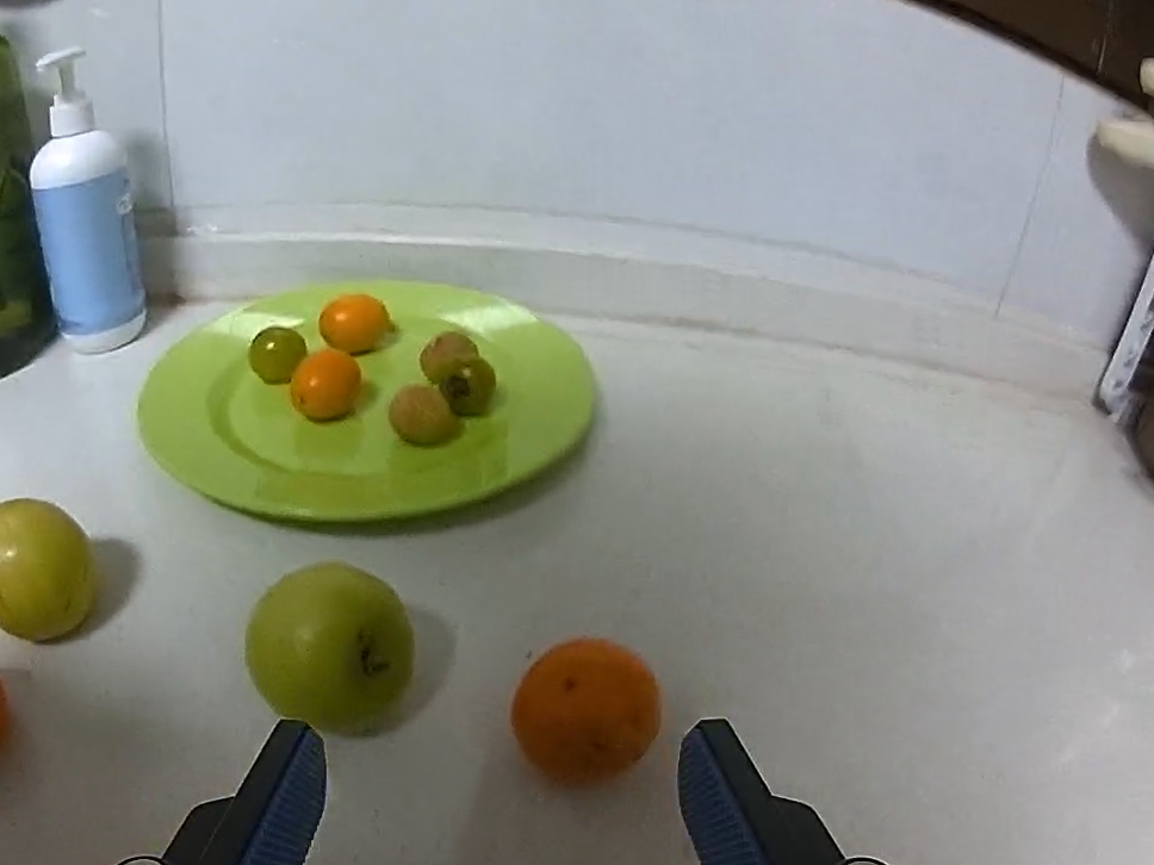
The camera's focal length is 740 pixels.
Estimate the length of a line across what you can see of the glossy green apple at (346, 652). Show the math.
Physical size: about 5.0 cm
Endpoints: (249, 616), (412, 677)
Apparent size = sqrt((412 - 249)^2 + (677 - 616)^2) = 174 px
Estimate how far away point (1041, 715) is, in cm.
23.0
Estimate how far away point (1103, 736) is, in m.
0.22
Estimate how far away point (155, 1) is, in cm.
32.4
